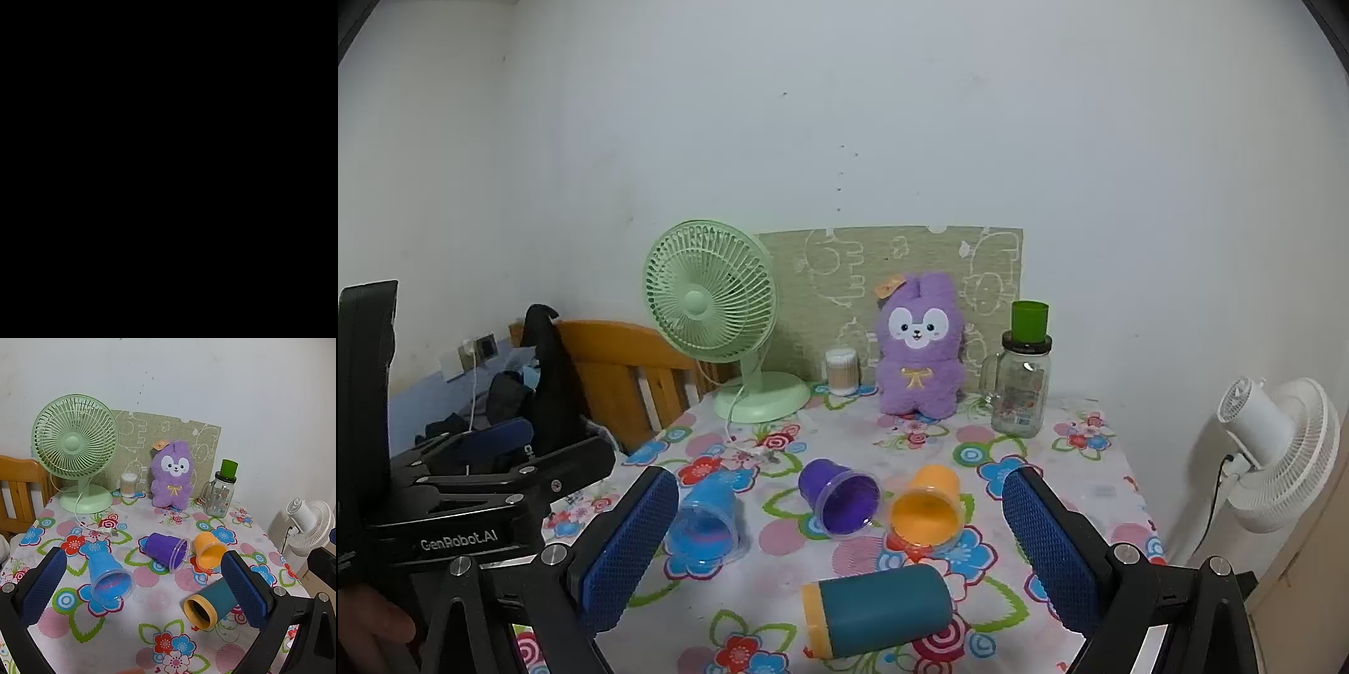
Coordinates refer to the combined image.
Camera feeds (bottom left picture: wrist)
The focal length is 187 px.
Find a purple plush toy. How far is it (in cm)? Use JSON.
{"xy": [172, 478], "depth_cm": 56.7}
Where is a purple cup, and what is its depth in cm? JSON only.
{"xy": [167, 550], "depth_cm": 34.5}
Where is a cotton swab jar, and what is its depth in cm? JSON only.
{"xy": [129, 485], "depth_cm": 62.7}
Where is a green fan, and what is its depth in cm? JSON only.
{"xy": [77, 454], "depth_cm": 40.5}
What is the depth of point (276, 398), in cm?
53.5
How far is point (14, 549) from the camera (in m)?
0.532
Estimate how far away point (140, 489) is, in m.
0.687
